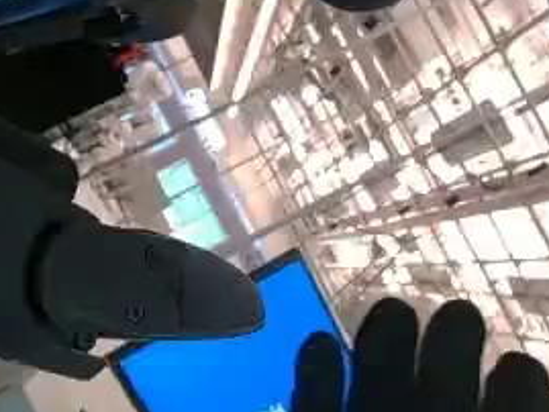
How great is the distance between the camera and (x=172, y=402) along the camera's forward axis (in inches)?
43.51

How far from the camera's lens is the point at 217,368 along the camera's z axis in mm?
1121

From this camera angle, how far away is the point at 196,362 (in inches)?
43.82

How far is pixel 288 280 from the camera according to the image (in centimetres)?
115.1

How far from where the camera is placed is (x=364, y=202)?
5.869m

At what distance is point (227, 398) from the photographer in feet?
3.700
